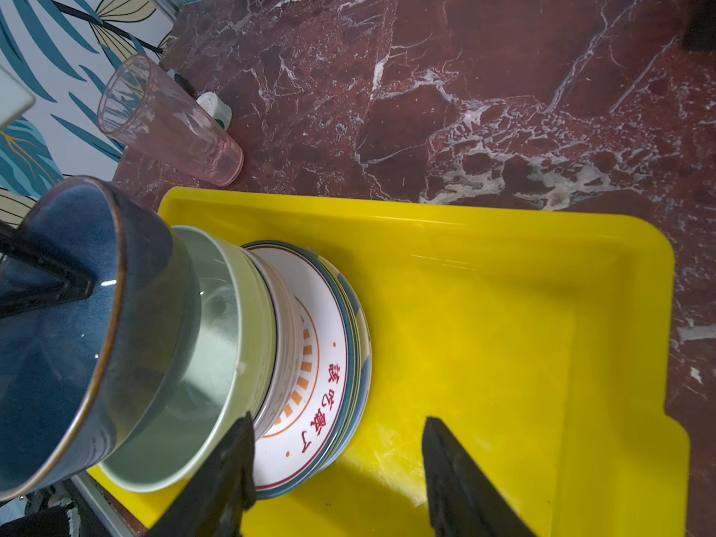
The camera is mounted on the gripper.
If the camera pans steadily, which direction, right or left, makes the pinkish tumbler drop out of view soonest? Format: JSON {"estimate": "right"}
Is the pixel column number of the pinkish tumbler higher than that of the image's centre column? Format: JSON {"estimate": "no"}
